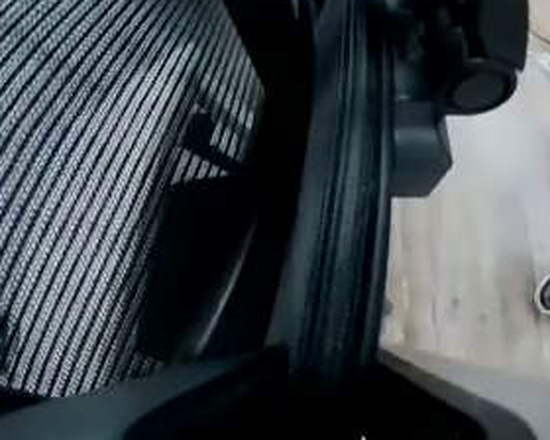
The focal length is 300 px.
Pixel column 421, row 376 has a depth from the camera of 0.066 metres.
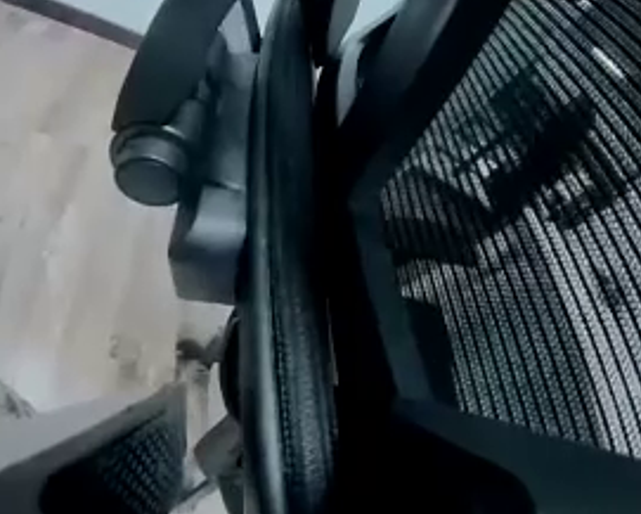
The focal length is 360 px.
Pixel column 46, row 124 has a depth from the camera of 0.972 metres.
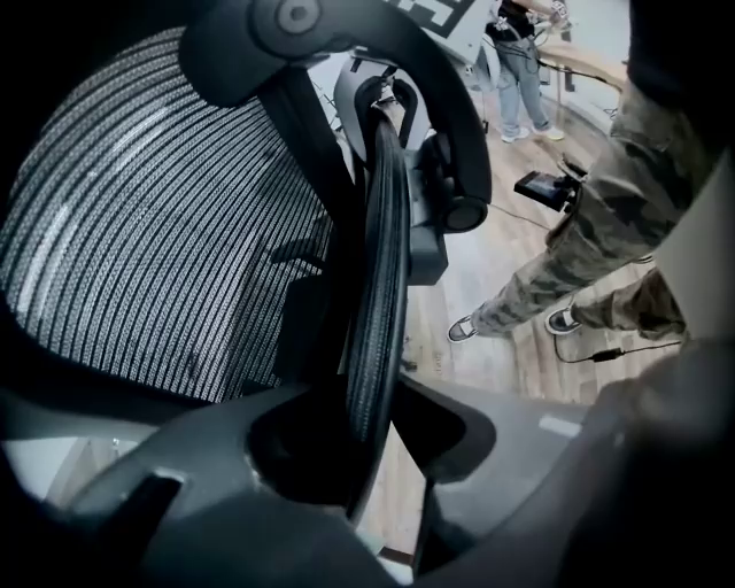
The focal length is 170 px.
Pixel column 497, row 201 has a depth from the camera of 0.945 metres.
